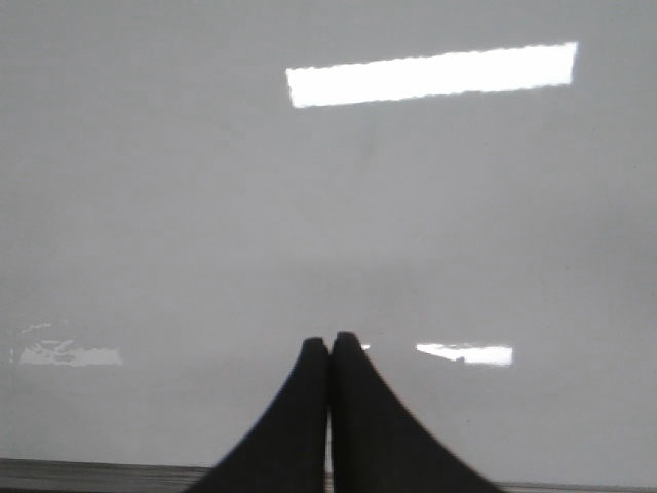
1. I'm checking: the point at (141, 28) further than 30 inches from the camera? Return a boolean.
False
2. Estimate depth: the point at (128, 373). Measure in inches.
13.6
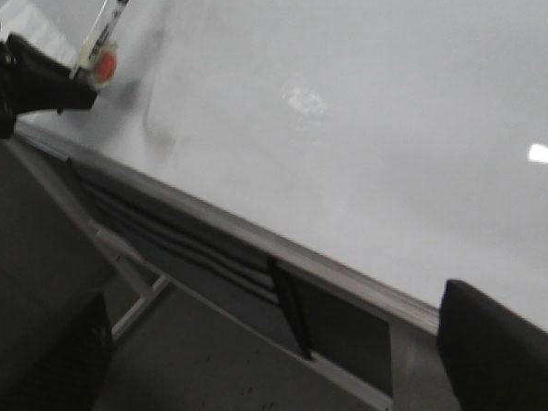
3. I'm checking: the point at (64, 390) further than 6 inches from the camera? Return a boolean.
False
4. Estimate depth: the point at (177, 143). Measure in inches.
16.8
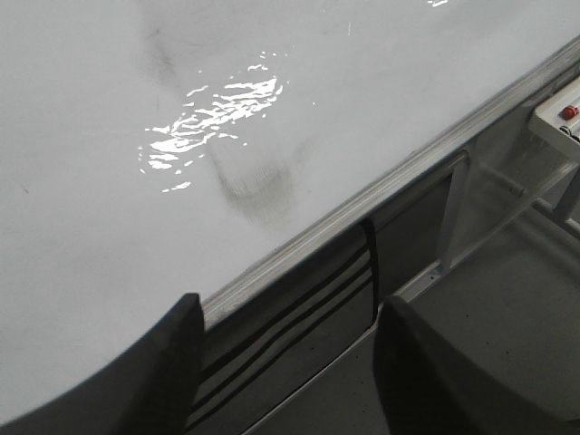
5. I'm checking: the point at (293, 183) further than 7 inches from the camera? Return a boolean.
True
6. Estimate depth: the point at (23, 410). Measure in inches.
10.8
